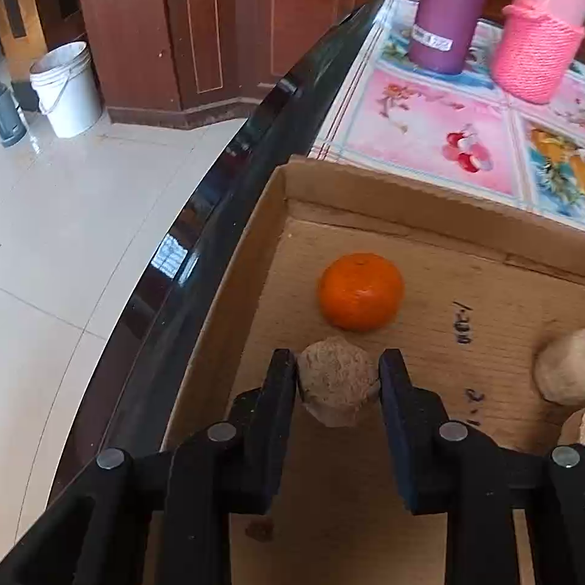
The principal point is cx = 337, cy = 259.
What are the camera-frame x, y, z coordinates of the tan biscuit-like puck, in mm? The axes are x right, y up, z backward. (0, -39, -111)
Output the position of the pink knitted jar relative to the camera: x, y, z in mm, axes x right, y up, z backward. (191, 221, -253)
